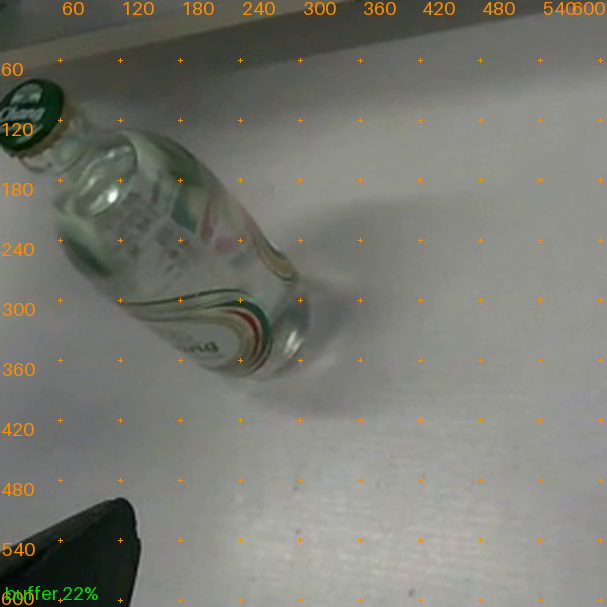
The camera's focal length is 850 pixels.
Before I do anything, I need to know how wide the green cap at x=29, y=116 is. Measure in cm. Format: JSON {"answer_cm": 2.6}
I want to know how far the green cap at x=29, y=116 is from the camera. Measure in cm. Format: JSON {"answer_cm": 26.6}
